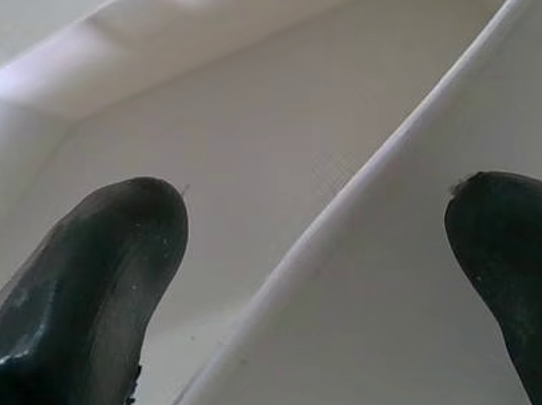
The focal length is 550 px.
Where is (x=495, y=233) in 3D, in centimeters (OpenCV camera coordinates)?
(3.6, 0.5, 8.8)

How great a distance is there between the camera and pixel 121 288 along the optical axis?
7.2cm

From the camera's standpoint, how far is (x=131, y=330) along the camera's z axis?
0.253 ft

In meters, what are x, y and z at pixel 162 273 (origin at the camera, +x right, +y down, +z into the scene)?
(-0.018, 0.012, 0.093)

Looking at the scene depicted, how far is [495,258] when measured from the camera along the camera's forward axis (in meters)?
0.09

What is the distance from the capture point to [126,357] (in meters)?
0.07

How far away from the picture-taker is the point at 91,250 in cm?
7.1

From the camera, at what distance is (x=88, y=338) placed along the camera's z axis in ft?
0.21

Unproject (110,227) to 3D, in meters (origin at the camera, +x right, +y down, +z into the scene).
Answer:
(-0.023, 0.004, 0.077)

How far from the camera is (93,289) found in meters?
0.07

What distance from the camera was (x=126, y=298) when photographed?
0.244 ft

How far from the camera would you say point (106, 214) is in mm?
79
